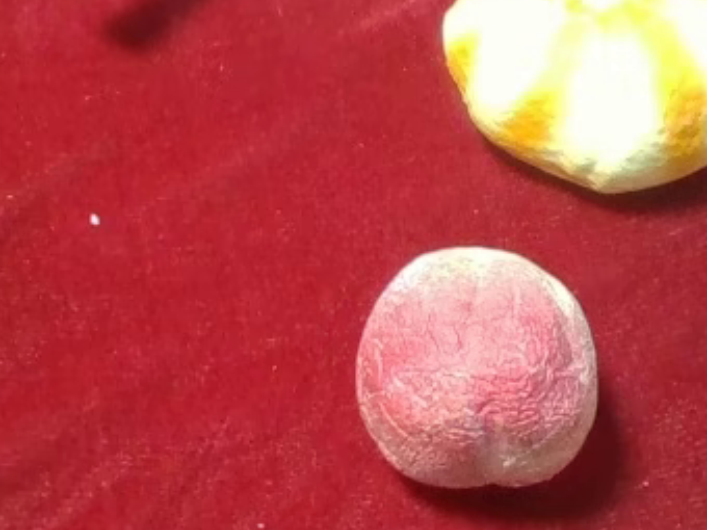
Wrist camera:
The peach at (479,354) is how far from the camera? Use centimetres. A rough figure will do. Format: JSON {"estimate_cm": 33}
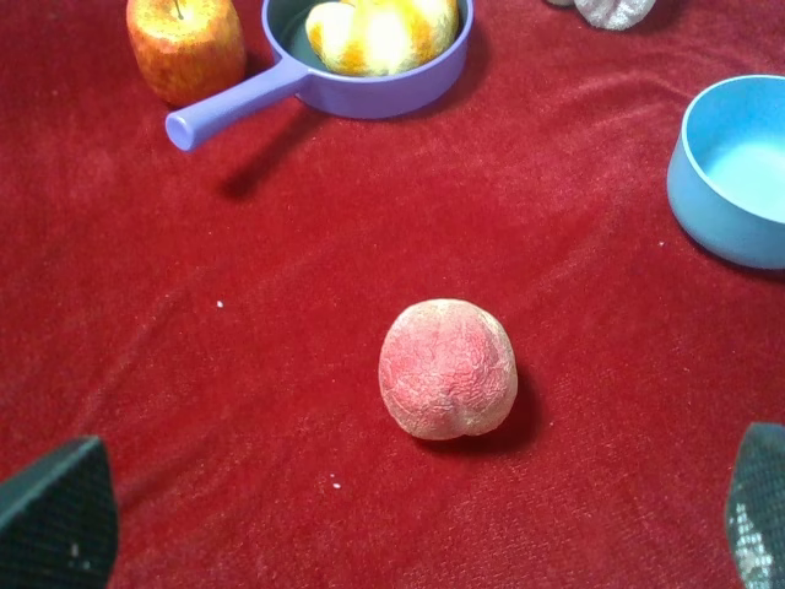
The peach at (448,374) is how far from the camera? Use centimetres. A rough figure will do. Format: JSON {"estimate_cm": 33}
